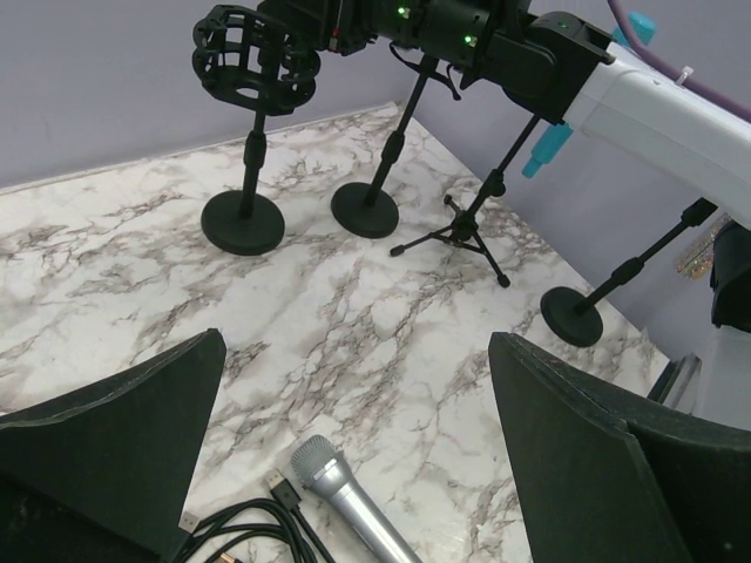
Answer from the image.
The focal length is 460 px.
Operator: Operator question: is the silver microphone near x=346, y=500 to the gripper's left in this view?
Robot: yes
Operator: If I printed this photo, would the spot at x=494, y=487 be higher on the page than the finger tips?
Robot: no
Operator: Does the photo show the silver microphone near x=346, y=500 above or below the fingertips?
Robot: below
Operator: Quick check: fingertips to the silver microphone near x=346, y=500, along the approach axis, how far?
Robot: 4.1 cm
